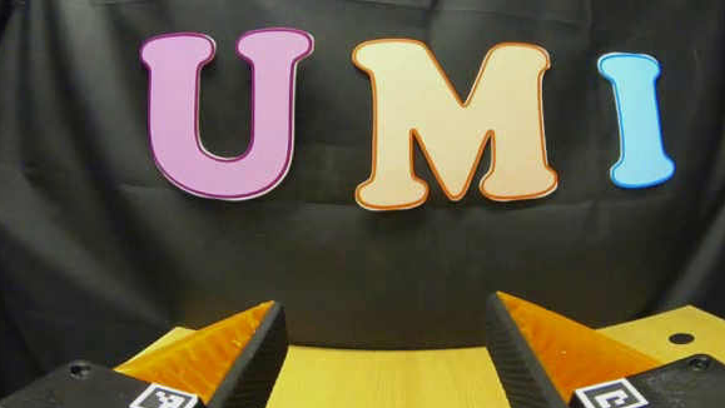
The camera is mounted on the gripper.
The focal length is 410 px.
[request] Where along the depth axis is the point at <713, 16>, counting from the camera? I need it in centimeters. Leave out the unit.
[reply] 56.2
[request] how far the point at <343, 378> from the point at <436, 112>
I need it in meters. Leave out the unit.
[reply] 0.518
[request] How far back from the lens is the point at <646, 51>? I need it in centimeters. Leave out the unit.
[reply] 60.2
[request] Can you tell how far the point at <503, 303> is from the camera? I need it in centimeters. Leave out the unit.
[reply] 14.1
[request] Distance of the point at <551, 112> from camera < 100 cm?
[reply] yes
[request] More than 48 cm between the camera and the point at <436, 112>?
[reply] yes
